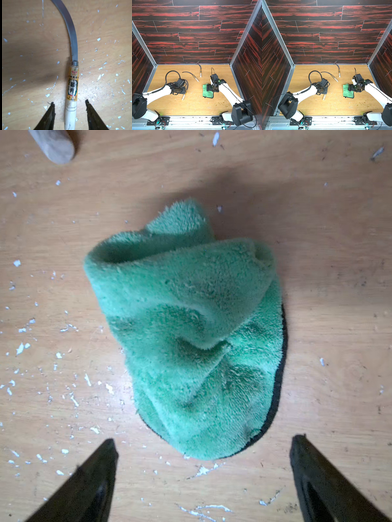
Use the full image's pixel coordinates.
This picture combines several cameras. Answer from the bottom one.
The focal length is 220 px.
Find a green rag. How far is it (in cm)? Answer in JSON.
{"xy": [186, 333], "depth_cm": 11.4}
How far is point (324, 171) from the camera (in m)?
0.152
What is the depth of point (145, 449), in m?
0.221
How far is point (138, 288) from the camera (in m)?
0.106
